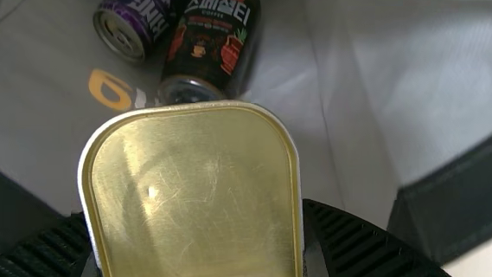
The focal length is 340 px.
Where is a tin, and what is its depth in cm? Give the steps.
Pixel: (198, 229)
Edges: (95, 250), (302, 246)
Size in the image = √((302 - 95)² + (250 - 246)²) = 207 px
True size ≈ 5.5 cm
Depth = focal length · true size / size in the image = 340 · 5.5 / 207 = 9.0 cm
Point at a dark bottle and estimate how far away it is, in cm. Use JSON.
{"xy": [209, 41], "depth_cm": 27.4}
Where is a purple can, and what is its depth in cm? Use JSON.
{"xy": [124, 23], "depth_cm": 28.2}
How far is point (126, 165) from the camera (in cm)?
8.7
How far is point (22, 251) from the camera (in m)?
0.09
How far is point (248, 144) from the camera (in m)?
0.09
